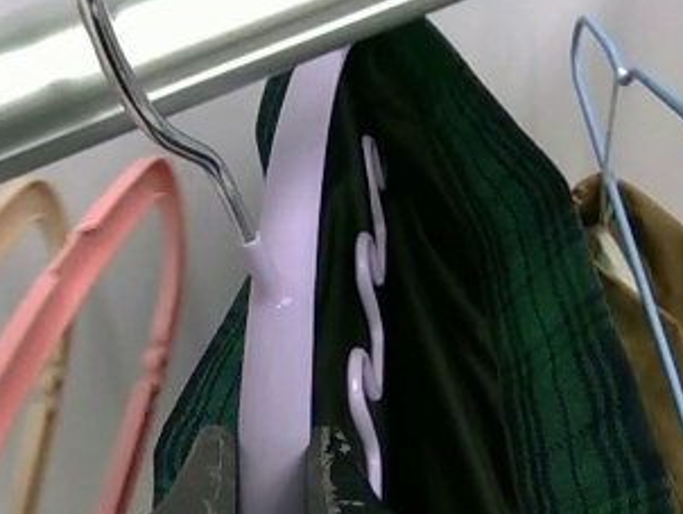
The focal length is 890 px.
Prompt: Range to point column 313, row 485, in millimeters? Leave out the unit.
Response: 114

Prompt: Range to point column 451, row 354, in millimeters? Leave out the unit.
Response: 261

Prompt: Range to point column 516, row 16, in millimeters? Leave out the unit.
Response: 431

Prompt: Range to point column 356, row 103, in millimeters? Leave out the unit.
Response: 275

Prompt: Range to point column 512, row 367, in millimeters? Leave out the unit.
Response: 254

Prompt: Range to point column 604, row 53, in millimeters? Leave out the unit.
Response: 464

